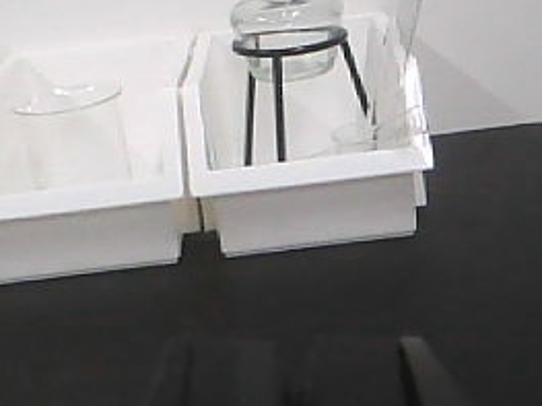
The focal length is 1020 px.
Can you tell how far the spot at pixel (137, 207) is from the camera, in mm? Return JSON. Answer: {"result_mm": 648}
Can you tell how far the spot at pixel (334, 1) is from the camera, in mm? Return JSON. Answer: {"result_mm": 686}
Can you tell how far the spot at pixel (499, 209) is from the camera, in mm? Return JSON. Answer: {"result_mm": 697}
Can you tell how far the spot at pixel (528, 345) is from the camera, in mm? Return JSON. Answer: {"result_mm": 529}
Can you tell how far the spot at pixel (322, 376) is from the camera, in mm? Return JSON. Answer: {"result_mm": 104}
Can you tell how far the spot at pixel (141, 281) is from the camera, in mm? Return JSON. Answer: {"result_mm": 657}
